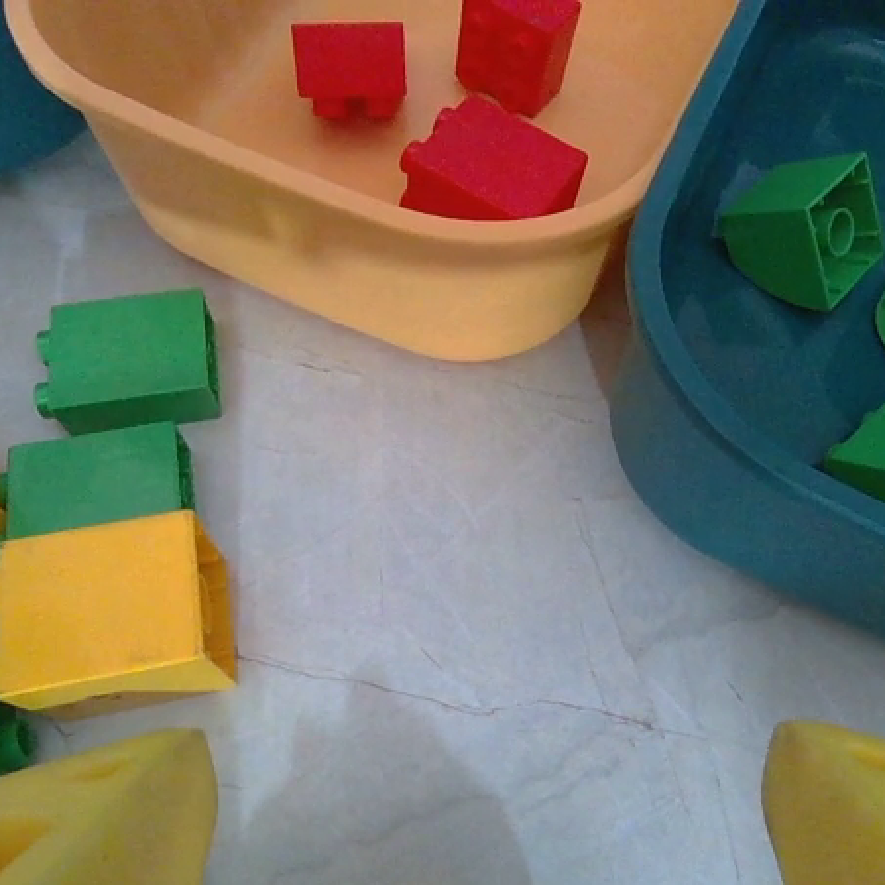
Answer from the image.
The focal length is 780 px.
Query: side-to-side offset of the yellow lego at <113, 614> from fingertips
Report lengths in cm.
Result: Roughly 7.2 cm left.
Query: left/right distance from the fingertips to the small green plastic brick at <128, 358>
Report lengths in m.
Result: Estimate: 0.089 m left.
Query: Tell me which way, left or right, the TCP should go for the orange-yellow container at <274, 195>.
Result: Left, no doubt.
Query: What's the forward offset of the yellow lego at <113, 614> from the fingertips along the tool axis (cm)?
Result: 5.3 cm in the pointing direction.
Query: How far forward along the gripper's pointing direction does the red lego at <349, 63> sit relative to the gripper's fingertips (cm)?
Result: The red lego at <349, 63> is 18.3 cm ahead.
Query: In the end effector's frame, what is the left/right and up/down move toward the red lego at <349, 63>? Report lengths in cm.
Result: Go 3.9 cm left and 8.1 cm up.
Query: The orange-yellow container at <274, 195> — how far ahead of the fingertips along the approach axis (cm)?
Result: 10.4 cm from the fingertips.
